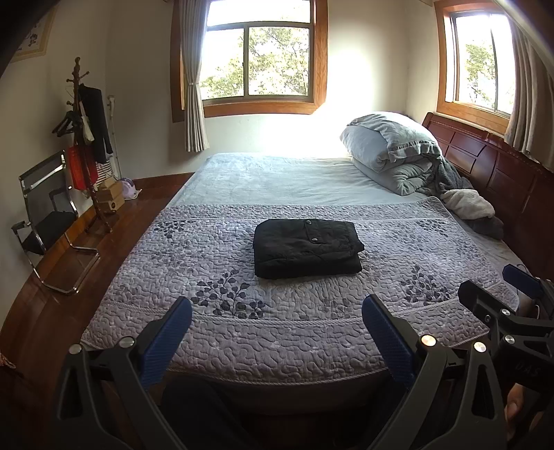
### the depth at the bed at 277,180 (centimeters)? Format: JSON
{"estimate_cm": 127.6}

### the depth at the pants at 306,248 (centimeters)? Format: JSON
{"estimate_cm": 60.6}

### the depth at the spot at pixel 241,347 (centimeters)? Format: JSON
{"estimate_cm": 42.1}

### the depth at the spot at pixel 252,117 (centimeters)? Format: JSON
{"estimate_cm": 200.3}

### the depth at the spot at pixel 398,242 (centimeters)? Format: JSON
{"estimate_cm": 74.7}

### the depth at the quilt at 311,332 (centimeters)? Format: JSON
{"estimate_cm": 46.2}

